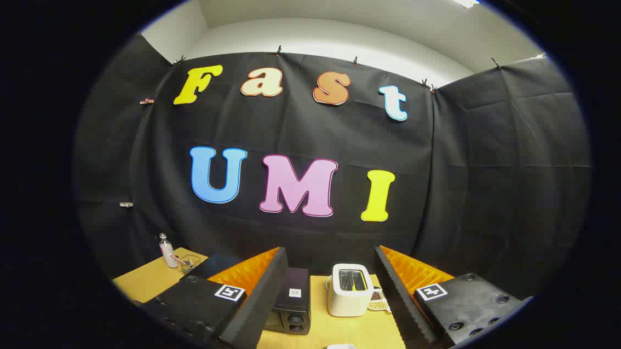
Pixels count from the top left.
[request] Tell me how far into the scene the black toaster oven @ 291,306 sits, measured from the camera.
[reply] 29 centimetres
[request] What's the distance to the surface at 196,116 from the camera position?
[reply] 79 centimetres
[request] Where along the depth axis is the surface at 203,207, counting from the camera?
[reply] 78 centimetres
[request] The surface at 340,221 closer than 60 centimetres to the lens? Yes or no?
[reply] no
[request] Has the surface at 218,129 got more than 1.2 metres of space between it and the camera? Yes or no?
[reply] no
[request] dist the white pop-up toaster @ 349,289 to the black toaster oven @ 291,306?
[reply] 20 centimetres
